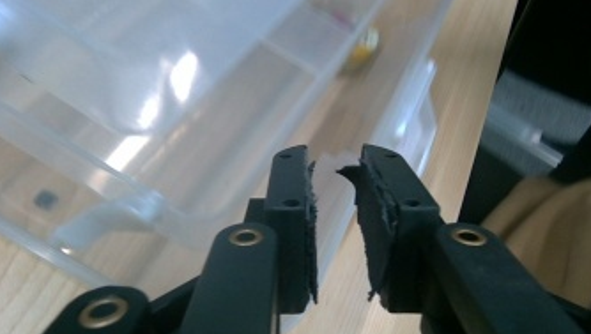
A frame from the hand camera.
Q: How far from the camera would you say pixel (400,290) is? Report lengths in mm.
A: 82 mm
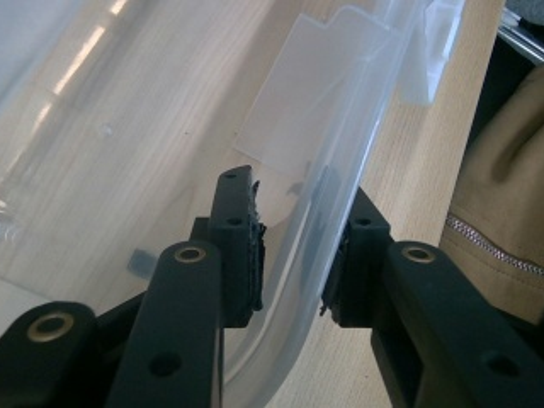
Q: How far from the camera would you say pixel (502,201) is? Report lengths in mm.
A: 248 mm
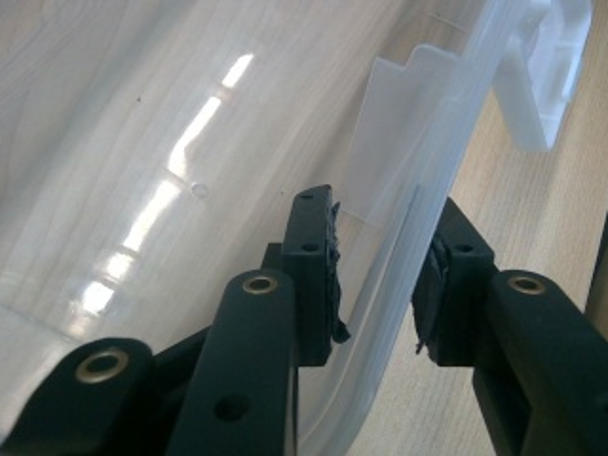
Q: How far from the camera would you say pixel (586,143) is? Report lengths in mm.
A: 194 mm
